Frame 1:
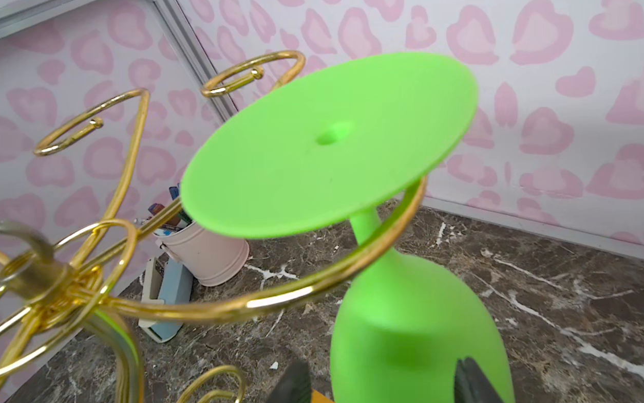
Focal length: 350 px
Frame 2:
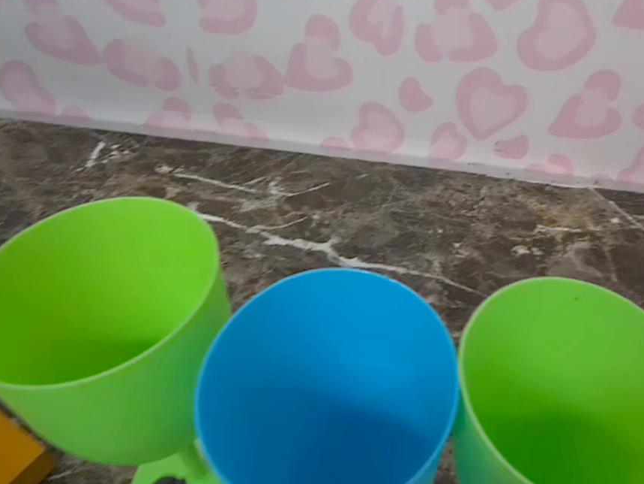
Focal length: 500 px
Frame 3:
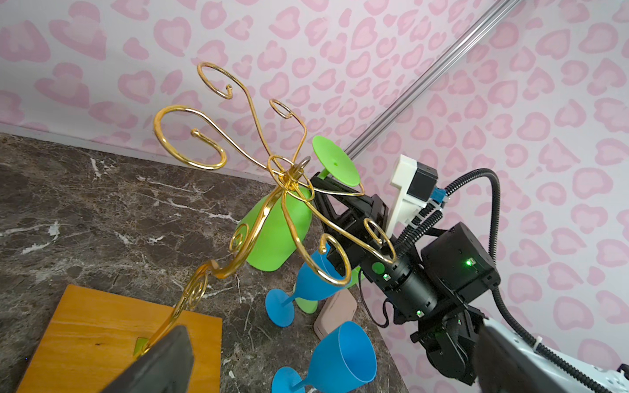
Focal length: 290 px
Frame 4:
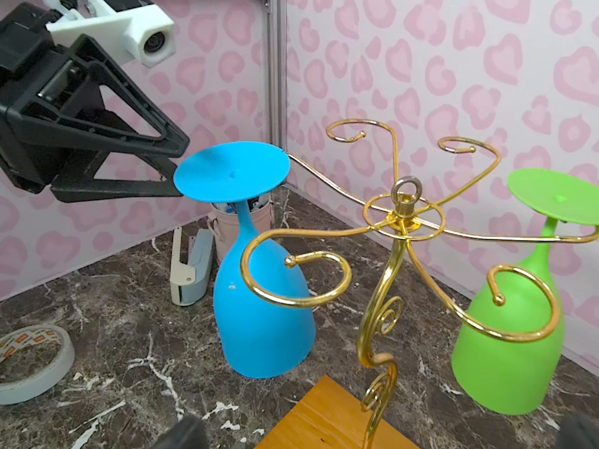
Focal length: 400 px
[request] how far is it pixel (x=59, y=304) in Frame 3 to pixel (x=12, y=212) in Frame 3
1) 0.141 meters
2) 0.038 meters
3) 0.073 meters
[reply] 1
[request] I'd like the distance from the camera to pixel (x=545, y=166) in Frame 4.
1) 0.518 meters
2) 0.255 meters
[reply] 1
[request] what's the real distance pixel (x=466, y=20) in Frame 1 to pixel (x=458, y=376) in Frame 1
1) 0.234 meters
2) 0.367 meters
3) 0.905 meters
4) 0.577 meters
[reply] 2
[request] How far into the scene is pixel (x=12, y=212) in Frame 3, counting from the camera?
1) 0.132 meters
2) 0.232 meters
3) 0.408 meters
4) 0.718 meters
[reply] 3
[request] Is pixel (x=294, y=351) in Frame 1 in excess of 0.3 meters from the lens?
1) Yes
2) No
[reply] 1
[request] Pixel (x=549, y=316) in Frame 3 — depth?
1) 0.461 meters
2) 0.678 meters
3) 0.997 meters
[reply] 2
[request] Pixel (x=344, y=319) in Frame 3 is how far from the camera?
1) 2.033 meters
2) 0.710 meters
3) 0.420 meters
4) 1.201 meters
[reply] 2
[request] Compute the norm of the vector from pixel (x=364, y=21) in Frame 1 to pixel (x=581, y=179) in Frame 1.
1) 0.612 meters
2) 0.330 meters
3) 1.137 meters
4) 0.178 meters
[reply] 2
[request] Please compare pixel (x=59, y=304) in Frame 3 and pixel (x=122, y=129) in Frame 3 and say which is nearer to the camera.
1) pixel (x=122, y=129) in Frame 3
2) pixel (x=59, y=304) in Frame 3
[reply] 2
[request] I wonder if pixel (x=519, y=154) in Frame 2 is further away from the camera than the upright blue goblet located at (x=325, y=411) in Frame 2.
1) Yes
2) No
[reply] 1
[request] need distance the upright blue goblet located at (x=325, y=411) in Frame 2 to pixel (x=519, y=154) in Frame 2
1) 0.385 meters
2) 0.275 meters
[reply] 1
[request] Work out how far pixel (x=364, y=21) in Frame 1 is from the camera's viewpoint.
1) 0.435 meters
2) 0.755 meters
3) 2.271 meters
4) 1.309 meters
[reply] 1
